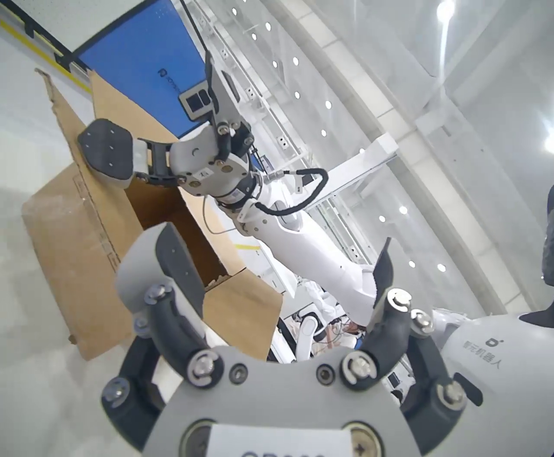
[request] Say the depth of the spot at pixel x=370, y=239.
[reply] approximately 6.15 m
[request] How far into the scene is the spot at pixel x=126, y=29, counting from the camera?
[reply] approximately 1.60 m
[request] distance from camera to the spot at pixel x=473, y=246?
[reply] approximately 3.78 m
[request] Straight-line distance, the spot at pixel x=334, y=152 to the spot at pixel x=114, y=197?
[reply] approximately 6.13 m
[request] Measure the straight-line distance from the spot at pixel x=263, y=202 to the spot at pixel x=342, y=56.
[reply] approximately 5.37 m
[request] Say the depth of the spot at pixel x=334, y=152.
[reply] approximately 5.70 m
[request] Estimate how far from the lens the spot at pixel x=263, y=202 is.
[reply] approximately 0.26 m
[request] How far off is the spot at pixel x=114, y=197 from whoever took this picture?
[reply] approximately 0.17 m
